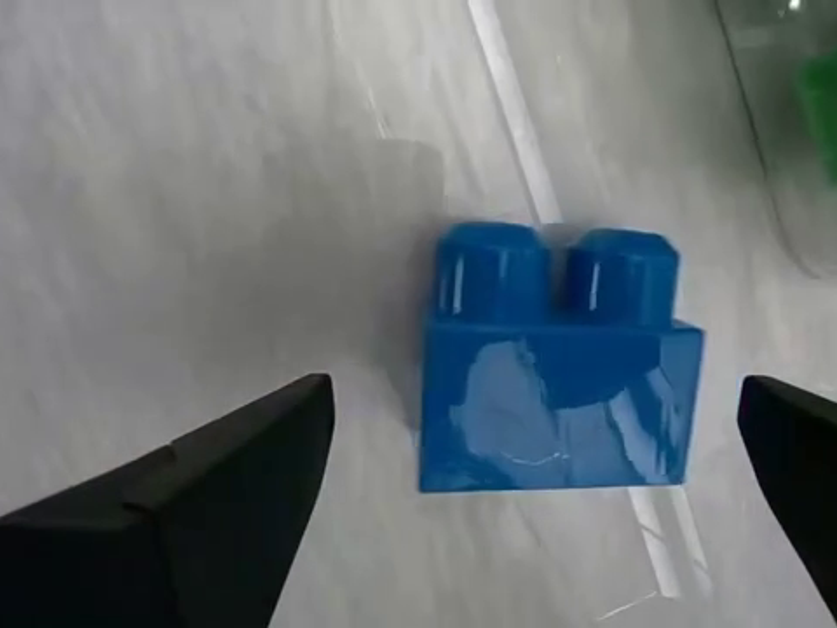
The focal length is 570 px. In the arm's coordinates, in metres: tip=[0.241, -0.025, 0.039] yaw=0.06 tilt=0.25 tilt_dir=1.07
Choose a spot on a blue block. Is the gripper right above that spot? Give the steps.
Blue block: at (557, 356)
Going straight down, the gripper lands at: (513, 377)
Error right in the image ≈ 0.009 m
Error up in the image ≈ 0.004 m
Image right, in the arm's axes = (cos(yaw), sin(yaw)) = (cos(0.06), sin(0.06)) = (0.998, 0.060)
Image up, in the arm's axes = (-sin(yaw), cos(yaw)) = (-0.060, 0.998)
Move = error right × image right + error up × image up = 0.009 × (0.998, 0.060) + 0.004 × (-0.060, 0.998) = (0.009, 0.005) m
Target = tip + move = (0.241, -0.025) + (0.009, 0.005) = (0.250, -0.020) m
Distance to move = √(0.009² + 0.005²) = 0.010 m
Lined up (within 0.02 m)? 0.010 < 0.02, so yes
